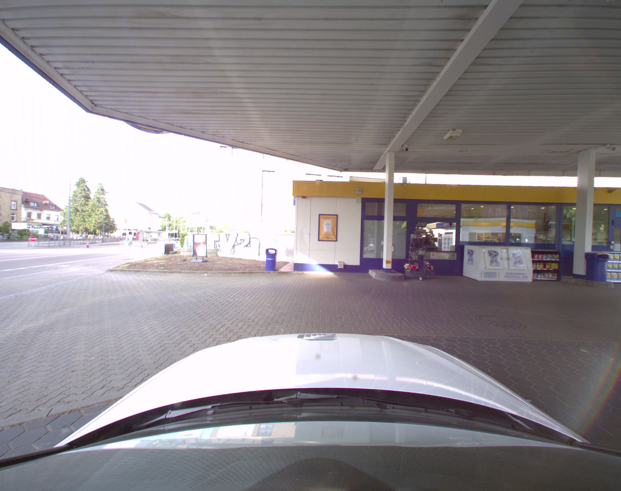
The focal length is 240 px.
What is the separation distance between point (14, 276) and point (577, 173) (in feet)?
74.0

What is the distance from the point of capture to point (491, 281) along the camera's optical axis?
26.4 feet

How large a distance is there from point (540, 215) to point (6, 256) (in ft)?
115

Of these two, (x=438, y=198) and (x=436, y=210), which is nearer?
(x=438, y=198)

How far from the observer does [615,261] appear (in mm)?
8349

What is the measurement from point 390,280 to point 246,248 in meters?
11.4

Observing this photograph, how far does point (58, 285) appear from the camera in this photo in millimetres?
8217

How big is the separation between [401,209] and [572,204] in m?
6.38

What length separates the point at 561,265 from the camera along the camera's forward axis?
9.00 meters

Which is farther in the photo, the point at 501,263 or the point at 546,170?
the point at 546,170

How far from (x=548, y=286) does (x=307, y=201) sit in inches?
334

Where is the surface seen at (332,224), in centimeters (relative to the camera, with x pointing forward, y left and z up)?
(928, -85, 81)

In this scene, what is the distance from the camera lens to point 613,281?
8.36 m

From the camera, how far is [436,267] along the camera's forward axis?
9201mm

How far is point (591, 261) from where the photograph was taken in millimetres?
7759

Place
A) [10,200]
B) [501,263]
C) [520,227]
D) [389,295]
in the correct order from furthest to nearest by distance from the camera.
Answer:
[10,200]
[520,227]
[501,263]
[389,295]

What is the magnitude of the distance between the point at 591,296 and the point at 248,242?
51.8 ft

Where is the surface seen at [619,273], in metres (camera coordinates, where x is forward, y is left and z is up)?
(8.39, -11.10, -0.99)

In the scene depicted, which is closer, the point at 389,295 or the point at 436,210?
the point at 389,295

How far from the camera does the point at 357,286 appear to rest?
23.4 feet

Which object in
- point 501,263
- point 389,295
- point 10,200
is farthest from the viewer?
point 10,200

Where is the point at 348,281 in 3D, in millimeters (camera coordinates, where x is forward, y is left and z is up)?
(7698, -1224, -1168)

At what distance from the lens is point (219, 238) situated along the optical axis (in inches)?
740
